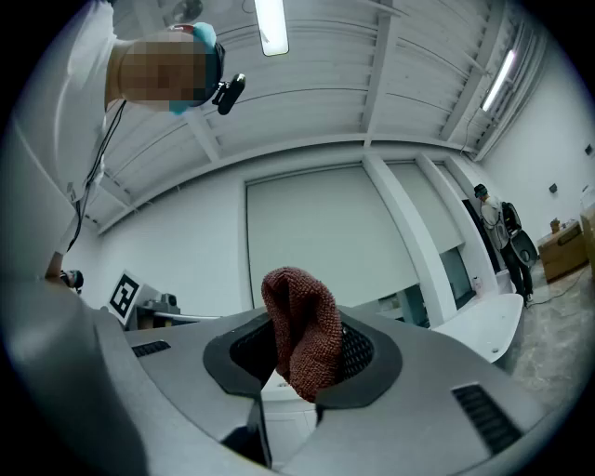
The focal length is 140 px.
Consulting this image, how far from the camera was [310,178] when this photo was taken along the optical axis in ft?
5.280

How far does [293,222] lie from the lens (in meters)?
1.371

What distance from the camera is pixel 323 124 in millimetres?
1418

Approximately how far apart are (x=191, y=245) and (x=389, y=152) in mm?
2602

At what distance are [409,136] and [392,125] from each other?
11.26 inches

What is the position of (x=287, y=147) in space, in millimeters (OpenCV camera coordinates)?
(-162, -1021, 1454)

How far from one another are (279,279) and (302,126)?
1.860m

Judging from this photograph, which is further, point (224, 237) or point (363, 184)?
point (363, 184)

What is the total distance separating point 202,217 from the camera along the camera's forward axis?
1.271 m

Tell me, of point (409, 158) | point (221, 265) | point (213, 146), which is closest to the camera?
point (221, 265)

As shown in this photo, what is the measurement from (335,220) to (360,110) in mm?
1437

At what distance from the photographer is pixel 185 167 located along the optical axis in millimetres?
1407

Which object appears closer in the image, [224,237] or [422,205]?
[224,237]

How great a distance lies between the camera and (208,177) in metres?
1.527

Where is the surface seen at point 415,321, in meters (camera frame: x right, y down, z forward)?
(1.260, 0.950, 1.166)

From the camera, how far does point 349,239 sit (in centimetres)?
127.6

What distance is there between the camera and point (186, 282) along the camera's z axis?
996 millimetres

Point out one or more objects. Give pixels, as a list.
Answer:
- cloth (302, 334)
